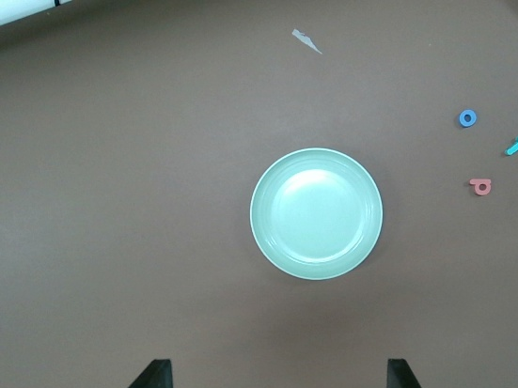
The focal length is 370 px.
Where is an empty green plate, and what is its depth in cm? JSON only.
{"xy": [316, 212], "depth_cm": 56.2}
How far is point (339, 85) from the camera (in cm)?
54.9
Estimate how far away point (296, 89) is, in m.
0.55
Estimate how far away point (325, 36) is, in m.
0.54
